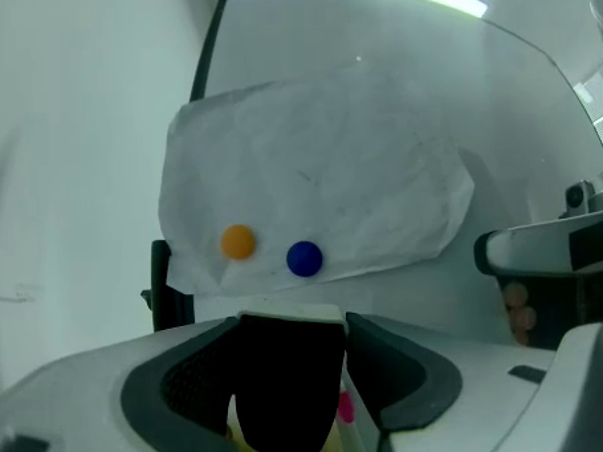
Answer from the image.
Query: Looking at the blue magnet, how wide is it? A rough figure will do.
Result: around 1 inch
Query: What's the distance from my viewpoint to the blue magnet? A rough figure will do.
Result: around 6 inches
